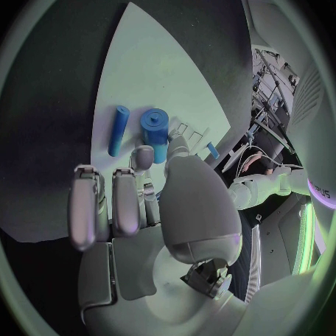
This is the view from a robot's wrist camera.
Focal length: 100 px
The camera depth at point [172, 106] is 128mm.
The depth of point [244, 141] is 1338mm.
Along the camera's viewing axis, the short blue cylinder seen at [156, 131] is 109mm out.
The actual distance between point [130, 99] and point [172, 106] is close to 62mm.
The z-distance from the camera to point [130, 99] is 89mm.
From the viewpoint of this photo, point [187, 130] is 163mm away.
From the viewpoint of this photo, point [85, 111] is 71mm away.
The Euclidean distance from point [244, 141] to the short blue cylinder seen at [156, 131] measures 1814mm.
